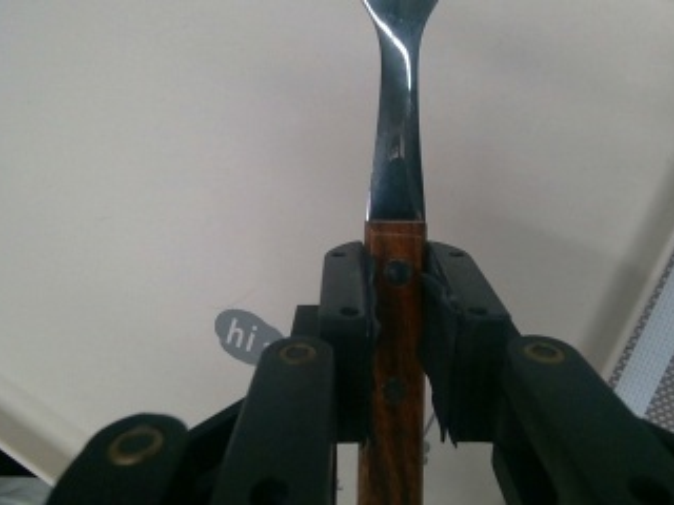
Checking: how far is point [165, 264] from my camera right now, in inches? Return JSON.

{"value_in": 7.6}

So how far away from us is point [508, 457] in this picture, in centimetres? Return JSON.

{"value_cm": 6.6}

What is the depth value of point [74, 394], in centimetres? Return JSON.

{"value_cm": 19.7}

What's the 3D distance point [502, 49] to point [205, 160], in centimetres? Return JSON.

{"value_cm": 12.4}

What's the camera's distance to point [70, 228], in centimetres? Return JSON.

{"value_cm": 20.5}

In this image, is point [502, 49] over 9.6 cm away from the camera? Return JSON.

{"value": true}

